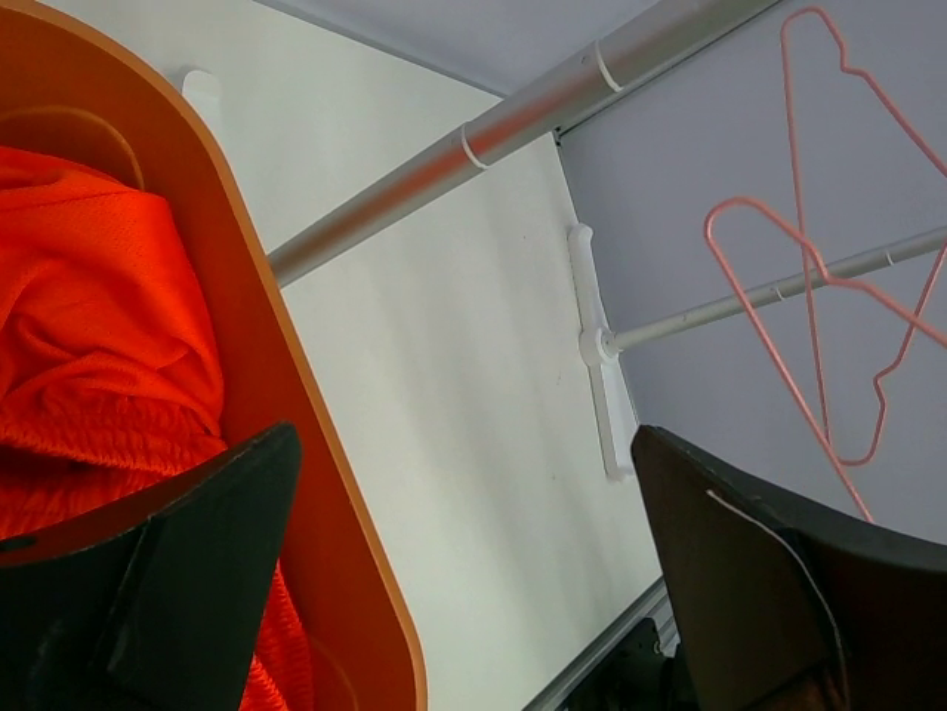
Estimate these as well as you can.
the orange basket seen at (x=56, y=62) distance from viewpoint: 24.2 cm
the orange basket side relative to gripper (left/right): Left
